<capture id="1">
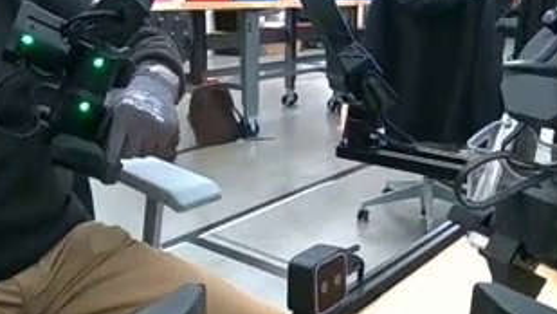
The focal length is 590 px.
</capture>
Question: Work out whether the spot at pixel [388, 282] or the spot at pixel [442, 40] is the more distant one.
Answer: the spot at pixel [442, 40]

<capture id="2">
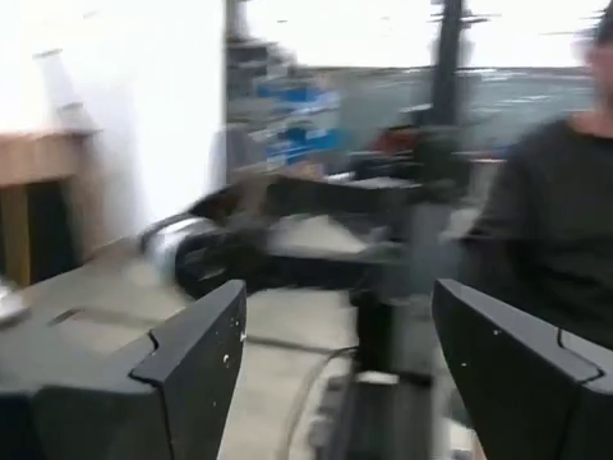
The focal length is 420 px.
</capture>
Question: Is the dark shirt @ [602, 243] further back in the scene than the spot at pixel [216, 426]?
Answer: yes

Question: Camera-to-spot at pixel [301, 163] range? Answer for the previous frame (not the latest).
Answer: approx. 3.70 metres

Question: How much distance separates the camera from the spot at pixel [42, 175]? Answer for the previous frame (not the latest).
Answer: approx. 0.77 metres

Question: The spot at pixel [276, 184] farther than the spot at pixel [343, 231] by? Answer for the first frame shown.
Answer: approx. 0.62 metres

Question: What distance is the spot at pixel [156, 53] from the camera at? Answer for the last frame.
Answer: approx. 2.41 metres

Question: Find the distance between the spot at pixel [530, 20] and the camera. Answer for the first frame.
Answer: approx. 0.71 metres

